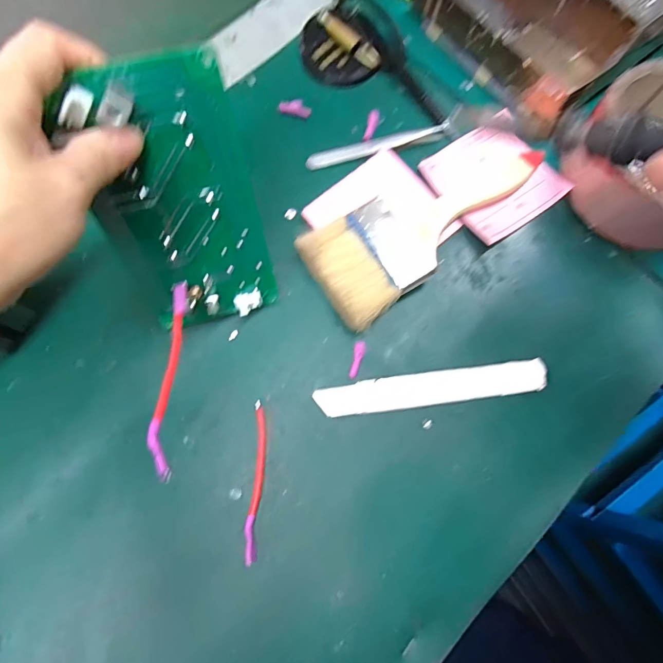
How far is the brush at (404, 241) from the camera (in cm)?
30.1
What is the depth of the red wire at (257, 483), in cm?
26.8
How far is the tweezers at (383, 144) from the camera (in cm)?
32.4
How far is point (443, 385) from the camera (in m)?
0.282
